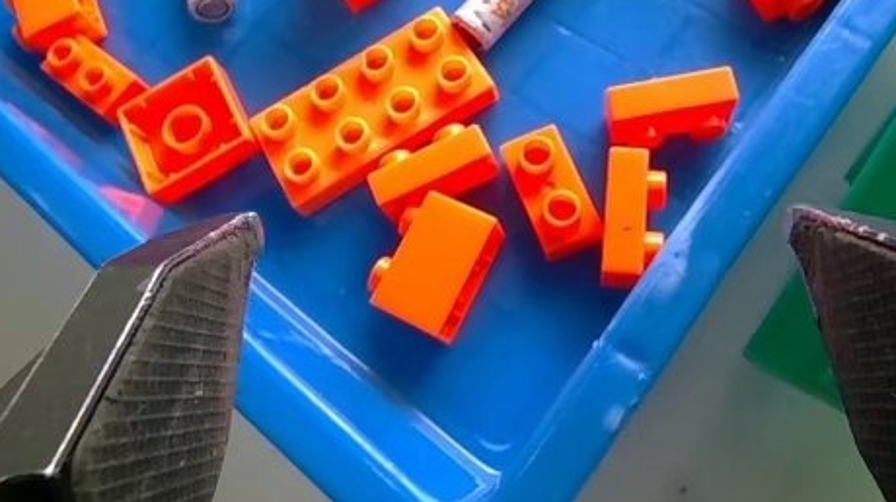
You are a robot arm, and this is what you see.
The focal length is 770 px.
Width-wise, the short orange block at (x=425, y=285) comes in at 2.1 centimeters.
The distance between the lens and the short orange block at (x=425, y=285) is 17.3 centimeters.
